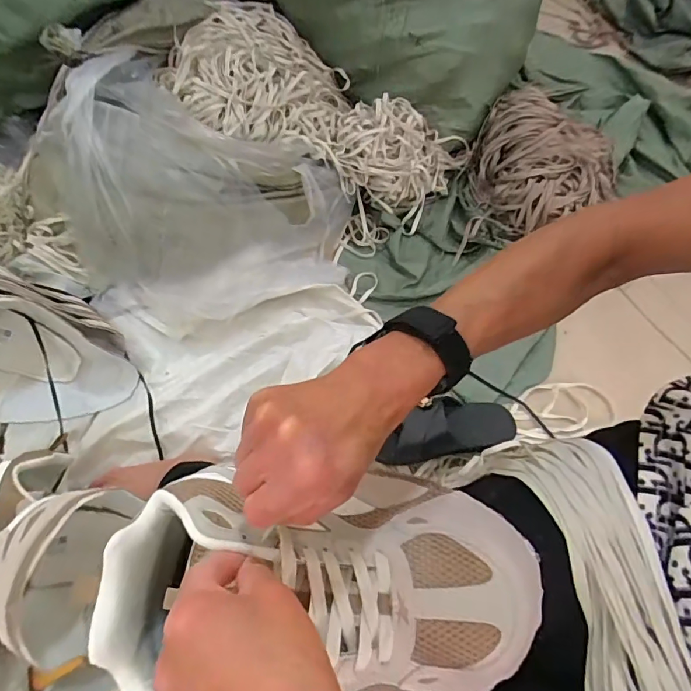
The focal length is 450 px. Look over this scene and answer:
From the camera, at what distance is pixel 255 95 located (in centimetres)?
75.2

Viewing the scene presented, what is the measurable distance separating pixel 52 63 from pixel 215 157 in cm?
45.2

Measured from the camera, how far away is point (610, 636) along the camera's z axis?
0.987ft

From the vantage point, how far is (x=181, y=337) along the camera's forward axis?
750 millimetres

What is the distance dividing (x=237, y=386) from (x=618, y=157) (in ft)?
2.986

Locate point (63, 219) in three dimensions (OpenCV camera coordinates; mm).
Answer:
(-488, -218, 750)

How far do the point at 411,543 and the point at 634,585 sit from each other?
138 mm

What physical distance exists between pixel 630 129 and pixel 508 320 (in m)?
0.915

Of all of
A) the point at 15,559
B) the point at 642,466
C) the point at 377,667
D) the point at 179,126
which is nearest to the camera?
the point at 377,667

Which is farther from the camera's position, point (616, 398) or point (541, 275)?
point (616, 398)

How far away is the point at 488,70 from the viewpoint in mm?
851

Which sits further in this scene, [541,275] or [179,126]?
[179,126]

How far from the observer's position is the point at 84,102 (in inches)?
26.59

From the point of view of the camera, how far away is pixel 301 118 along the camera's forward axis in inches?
31.07

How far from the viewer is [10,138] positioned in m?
0.857

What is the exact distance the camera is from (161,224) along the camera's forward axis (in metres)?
0.675

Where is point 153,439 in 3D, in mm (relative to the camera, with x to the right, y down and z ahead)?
(-289, 139, 677)

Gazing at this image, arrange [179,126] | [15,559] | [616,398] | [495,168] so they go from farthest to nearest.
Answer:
[495,168] > [616,398] > [179,126] > [15,559]

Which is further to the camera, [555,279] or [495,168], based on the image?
[495,168]

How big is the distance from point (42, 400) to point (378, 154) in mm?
687

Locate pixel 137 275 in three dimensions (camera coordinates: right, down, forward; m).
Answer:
(-0.355, -0.121, 0.751)

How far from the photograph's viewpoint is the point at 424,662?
0.279 meters

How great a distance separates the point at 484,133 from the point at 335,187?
0.315 m
